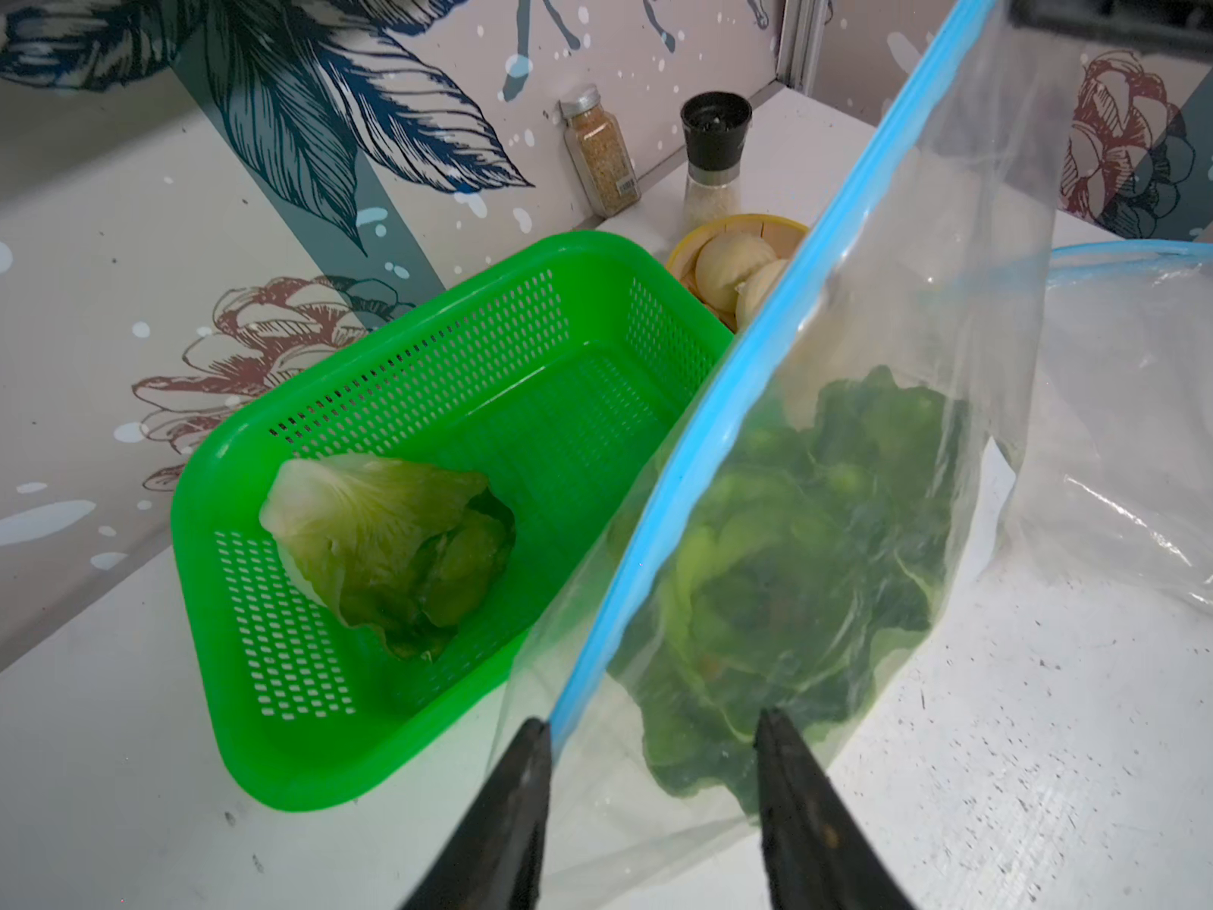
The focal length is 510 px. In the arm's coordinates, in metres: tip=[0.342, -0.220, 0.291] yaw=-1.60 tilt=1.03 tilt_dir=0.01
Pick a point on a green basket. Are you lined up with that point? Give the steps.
Green basket: pixel (252, 710)
Going straight down, the gripper lands at: (676, 769)
Offset right in the image ≈ -0.230 m
Offset up in the image ≈ 0.024 m
Image right, in the arm's axes = (cos(yaw), sin(yaw)) = (cos(-1.60), sin(-1.60)) = (-0.029, -1.000)
Image up, in the arm's axes = (-sin(yaw), cos(yaw)) = (1.000, -0.029)
Move = offset right × image right + offset up × image up = -0.230 × (-0.029, -1.000) + 0.024 × (1.000, -0.029) = (0.031, 0.229) m
Goal = tip + move = (0.342, -0.220) + (0.031, 0.229) = (0.373, 0.009) m
Distance to move = √(0.031² + 0.229²) = 0.231 m
Lined up (within 0.02 m)? 0.231 ≥ 0.02, so no
